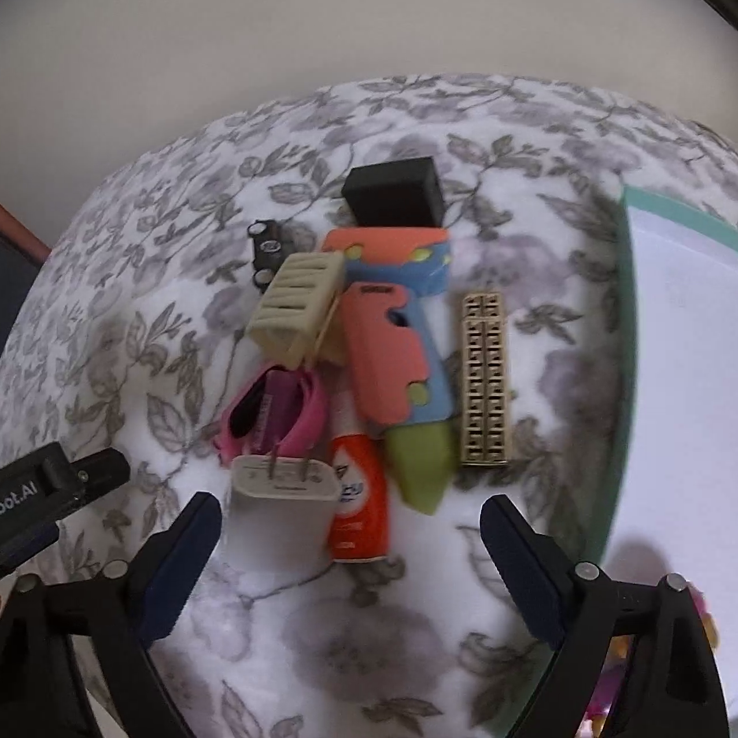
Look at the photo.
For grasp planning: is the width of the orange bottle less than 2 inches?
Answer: Yes.
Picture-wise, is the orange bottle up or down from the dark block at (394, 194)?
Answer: Down.
